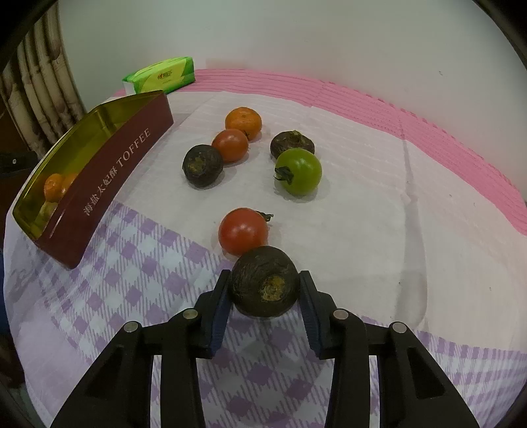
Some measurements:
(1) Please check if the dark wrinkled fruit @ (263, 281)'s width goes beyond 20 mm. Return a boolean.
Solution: True
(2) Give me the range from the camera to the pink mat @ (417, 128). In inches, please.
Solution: Looks like 9.9 in.
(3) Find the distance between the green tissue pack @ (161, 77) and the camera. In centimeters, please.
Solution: 27.4 cm, roughly.
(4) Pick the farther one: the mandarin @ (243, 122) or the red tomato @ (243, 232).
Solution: It would be the mandarin.
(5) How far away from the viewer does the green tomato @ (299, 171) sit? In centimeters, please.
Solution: Maybe 14.2 cm.
